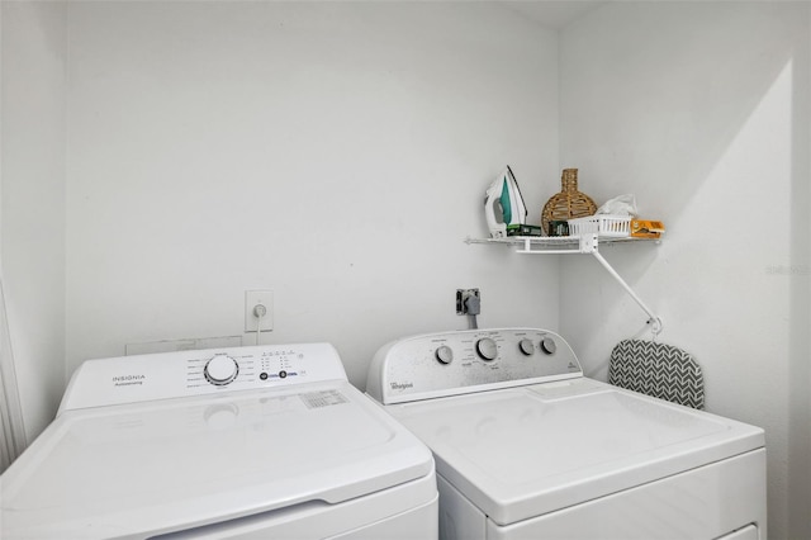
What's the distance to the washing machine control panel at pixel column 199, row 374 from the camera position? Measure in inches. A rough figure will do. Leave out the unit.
53

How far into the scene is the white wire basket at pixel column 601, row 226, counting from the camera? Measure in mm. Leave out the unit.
1667

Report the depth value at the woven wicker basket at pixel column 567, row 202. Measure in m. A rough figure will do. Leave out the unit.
1.89

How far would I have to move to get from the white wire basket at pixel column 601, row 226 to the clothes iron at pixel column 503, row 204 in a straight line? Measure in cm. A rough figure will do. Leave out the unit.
35

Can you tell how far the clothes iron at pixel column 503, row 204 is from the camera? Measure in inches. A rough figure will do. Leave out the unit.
73

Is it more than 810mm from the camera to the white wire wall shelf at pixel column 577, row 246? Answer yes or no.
yes

